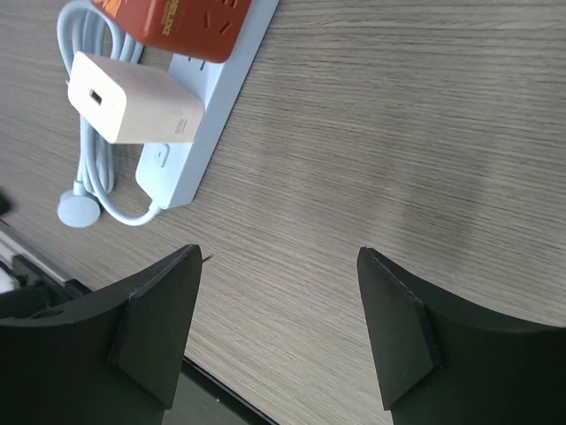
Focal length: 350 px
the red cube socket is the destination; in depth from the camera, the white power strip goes closer
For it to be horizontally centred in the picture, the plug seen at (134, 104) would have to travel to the right.
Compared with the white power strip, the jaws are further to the right in the image.
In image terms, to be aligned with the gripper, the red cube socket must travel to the right.
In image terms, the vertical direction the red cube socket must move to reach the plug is down.
